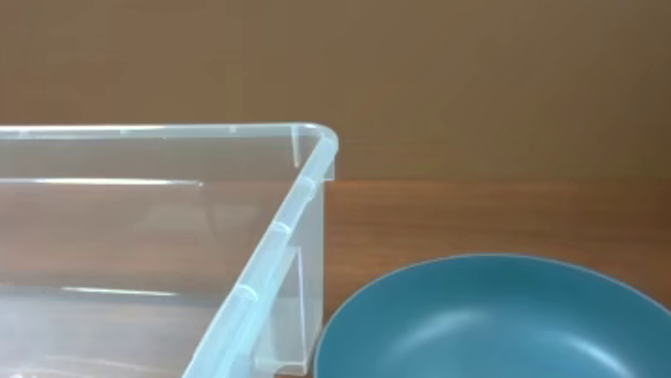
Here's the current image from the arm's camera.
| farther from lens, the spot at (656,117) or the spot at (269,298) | the spot at (656,117) |
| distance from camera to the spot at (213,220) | 428 mm |
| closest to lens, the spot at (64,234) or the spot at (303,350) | the spot at (303,350) |
